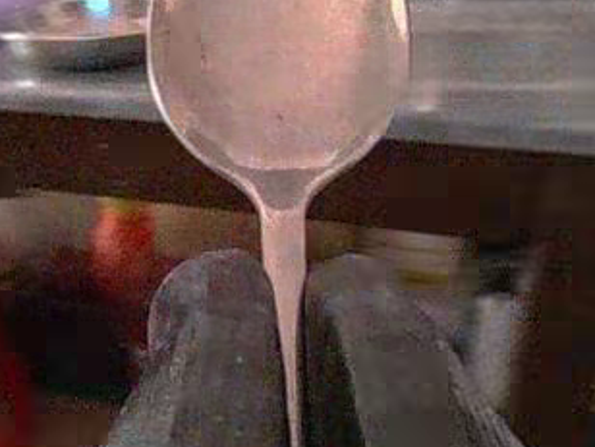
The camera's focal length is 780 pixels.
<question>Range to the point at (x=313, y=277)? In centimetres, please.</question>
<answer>I'd estimate 10.0 cm.</answer>
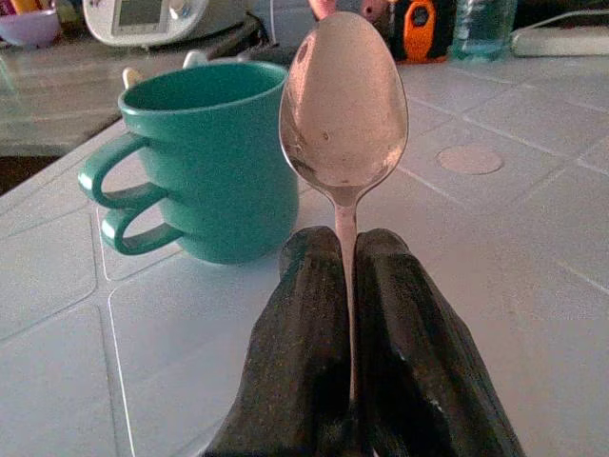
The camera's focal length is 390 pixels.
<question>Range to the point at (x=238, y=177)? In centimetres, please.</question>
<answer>I'd estimate 16.9 cm.</answer>
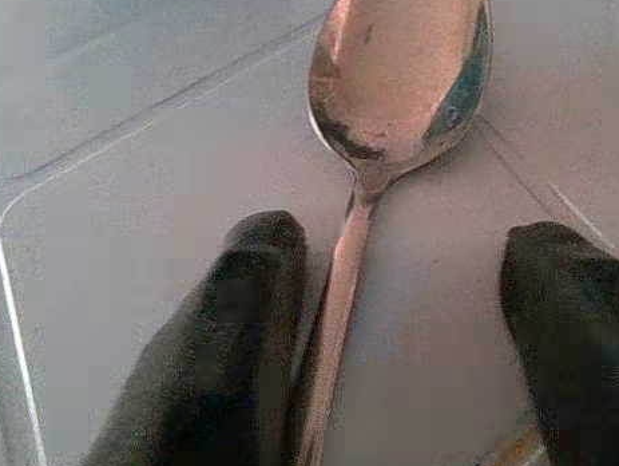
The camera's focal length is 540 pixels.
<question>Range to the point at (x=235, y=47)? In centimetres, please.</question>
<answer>I'd estimate 14.3 cm.</answer>
